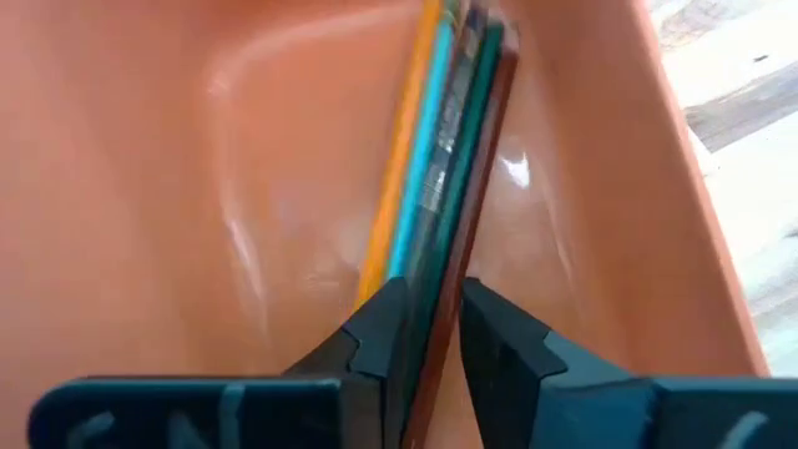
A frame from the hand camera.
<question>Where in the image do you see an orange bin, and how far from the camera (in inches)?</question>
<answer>x=151, y=187, 5.0in</answer>
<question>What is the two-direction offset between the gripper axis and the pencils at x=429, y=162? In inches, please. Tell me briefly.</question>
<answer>Move 0.1in to the left and 1.2in up to align with the pencils at x=429, y=162.</answer>
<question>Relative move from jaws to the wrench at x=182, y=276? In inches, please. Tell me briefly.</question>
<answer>The camera can't see the wrench from here.</answer>
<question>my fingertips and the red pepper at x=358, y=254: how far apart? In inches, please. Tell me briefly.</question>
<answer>I can't tell, because I don't see any red pepper.</answer>
